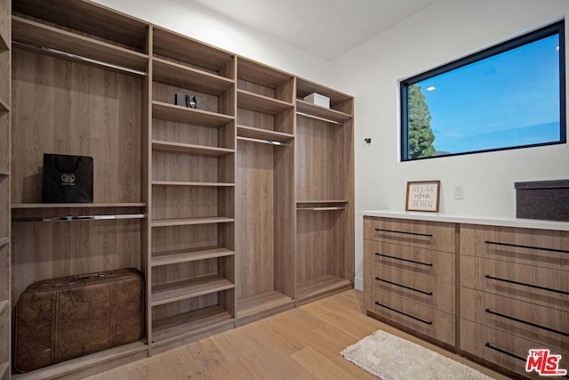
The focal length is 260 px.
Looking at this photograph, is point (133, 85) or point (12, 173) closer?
point (12, 173)

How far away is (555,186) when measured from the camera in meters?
1.62

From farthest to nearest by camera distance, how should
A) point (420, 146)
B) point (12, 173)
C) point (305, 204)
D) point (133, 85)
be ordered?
1. point (305, 204)
2. point (420, 146)
3. point (133, 85)
4. point (12, 173)

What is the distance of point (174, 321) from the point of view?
2.18 meters

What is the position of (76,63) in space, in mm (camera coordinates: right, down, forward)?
(-1531, -927, 1932)

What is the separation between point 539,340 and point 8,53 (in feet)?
11.0

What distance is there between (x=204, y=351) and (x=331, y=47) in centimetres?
347

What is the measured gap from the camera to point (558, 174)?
1819 millimetres

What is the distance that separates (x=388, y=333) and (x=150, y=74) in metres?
2.72

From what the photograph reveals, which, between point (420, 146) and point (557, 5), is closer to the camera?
point (557, 5)

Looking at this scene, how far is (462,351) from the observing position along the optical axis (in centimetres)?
183

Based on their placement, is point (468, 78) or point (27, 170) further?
point (468, 78)

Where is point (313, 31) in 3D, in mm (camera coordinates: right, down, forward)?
(325, -1781, 2959)

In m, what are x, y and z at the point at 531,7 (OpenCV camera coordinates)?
(1.84, -1.36, 1.96)

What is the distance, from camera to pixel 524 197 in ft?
5.84

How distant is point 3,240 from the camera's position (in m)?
1.32

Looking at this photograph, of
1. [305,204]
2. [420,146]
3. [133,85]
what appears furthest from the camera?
[305,204]

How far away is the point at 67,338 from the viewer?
1.66 meters

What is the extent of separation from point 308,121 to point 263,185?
1015 mm

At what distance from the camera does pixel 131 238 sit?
2.12m

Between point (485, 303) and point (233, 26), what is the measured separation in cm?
323

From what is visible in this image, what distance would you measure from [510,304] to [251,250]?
213 cm

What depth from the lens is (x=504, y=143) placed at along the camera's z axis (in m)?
2.13
